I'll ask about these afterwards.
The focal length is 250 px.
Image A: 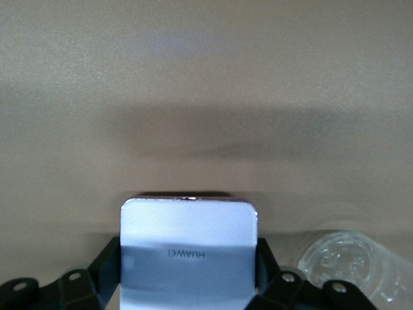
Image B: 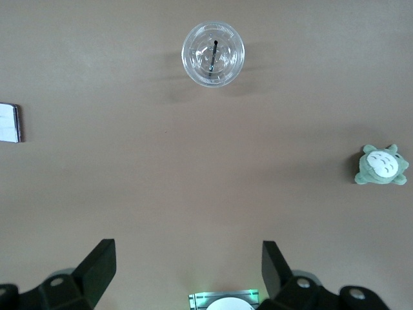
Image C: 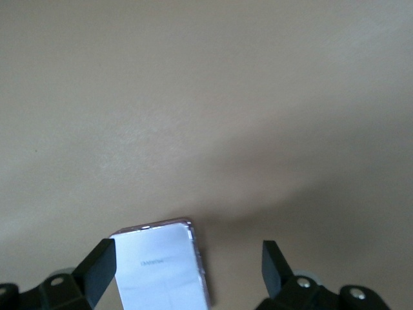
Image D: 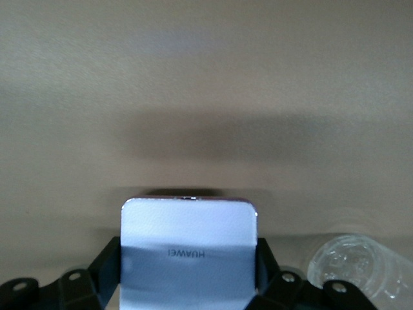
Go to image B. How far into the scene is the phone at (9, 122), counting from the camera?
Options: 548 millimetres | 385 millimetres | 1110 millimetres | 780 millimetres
548 millimetres
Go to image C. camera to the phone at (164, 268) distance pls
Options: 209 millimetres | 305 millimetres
209 millimetres
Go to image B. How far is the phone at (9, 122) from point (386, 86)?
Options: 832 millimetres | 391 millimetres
832 millimetres
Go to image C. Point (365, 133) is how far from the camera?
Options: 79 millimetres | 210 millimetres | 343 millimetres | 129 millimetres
210 millimetres
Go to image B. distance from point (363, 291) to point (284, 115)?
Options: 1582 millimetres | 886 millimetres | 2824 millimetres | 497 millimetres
497 millimetres
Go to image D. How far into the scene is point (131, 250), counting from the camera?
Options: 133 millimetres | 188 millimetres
133 millimetres
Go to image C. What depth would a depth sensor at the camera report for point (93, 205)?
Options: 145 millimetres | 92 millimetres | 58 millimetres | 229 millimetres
229 millimetres
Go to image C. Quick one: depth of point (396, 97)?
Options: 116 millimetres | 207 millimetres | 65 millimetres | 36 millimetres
207 millimetres
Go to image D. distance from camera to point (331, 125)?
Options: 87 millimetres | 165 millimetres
165 millimetres
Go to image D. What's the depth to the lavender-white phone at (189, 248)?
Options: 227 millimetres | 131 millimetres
131 millimetres
